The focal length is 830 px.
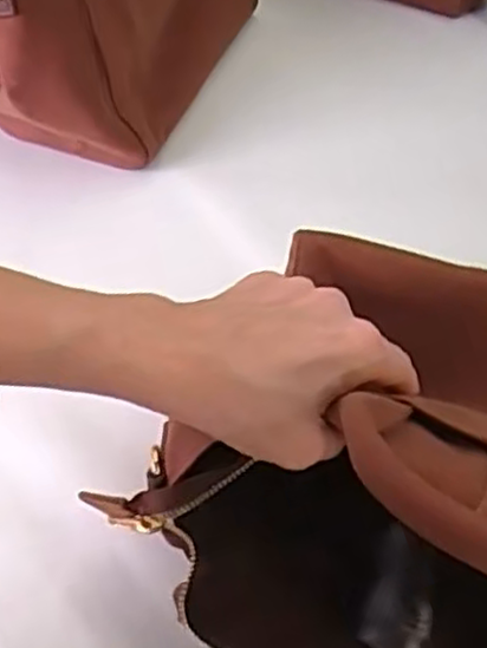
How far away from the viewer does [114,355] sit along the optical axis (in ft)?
0.951

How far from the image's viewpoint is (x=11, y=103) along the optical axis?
529 mm

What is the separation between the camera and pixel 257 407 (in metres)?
0.311

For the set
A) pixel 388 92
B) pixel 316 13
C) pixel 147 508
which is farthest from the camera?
pixel 316 13

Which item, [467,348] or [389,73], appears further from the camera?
[389,73]

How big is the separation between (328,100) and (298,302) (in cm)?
37.7

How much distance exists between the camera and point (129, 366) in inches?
11.54

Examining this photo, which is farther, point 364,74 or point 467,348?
point 364,74

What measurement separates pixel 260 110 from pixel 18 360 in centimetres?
43.4

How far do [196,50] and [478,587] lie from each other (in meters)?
0.423

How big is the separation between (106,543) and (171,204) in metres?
0.256

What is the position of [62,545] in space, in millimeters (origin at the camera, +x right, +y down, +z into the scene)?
(-89, 109, 415)

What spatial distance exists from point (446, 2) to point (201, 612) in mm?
620

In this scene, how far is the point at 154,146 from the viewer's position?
0.595m

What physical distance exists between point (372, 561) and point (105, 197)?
0.325 metres

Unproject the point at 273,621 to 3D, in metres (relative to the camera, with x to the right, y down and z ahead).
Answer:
(0.014, 0.136, 0.386)

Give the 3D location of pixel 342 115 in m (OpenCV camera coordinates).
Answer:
(0.079, -0.167, 0.656)

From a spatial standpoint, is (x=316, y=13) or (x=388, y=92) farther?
(x=316, y=13)

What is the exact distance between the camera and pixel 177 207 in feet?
1.909

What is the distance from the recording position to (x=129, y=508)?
37.8cm

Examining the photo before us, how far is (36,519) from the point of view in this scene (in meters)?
0.420

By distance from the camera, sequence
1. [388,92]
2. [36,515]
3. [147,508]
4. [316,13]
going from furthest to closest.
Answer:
[316,13], [388,92], [36,515], [147,508]

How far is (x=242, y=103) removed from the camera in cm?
67.2
